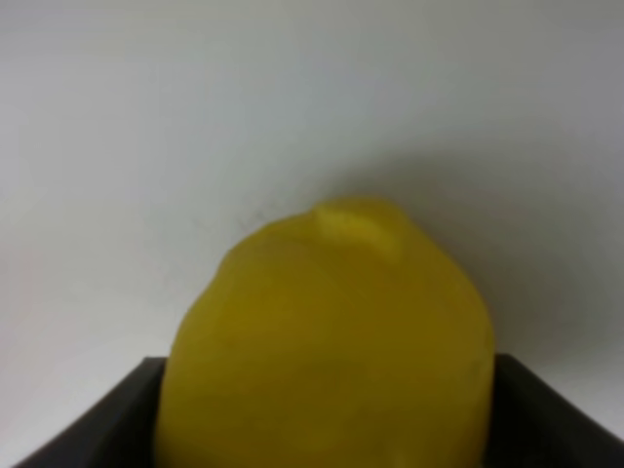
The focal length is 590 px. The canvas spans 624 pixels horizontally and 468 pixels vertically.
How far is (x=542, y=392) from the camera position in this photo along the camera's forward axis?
0.110m

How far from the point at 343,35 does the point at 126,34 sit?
0.170ft

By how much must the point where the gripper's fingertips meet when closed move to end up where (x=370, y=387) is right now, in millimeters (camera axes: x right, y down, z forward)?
(4, -8, -33)

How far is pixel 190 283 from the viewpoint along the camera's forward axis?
150 mm

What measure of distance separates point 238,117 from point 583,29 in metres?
0.074

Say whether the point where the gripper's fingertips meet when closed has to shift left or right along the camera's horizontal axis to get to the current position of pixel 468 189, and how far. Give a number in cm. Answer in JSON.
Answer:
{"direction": "right", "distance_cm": 2.9}

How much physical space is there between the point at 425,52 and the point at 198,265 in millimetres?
74

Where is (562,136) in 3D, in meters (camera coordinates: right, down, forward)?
(0.051, -0.020, 0.120)

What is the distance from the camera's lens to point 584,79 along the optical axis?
0.117 meters

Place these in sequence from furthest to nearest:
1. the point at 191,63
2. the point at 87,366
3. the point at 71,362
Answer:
the point at 71,362
the point at 191,63
the point at 87,366

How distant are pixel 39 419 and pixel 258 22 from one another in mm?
90

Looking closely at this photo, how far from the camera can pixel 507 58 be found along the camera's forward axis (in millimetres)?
120

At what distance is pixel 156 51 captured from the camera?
138 mm

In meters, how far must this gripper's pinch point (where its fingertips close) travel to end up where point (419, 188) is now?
0.047

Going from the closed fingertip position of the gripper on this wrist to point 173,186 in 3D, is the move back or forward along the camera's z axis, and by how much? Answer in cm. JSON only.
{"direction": "forward", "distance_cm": 2.5}

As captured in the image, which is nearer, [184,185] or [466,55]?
[466,55]

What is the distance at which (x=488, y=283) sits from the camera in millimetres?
131

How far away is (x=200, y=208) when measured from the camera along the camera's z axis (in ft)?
0.472

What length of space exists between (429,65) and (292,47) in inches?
1.18

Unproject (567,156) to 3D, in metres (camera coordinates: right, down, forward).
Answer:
(0.052, -0.016, 0.121)

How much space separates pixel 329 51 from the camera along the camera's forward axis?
12.8cm

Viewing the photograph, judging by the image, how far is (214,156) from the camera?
14.0cm

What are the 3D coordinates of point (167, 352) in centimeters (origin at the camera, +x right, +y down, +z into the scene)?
(-3.8, 3.1, 15.6)

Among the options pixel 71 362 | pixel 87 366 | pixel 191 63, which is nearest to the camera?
pixel 87 366

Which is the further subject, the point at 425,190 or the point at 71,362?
the point at 71,362

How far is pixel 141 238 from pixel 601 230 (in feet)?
0.349
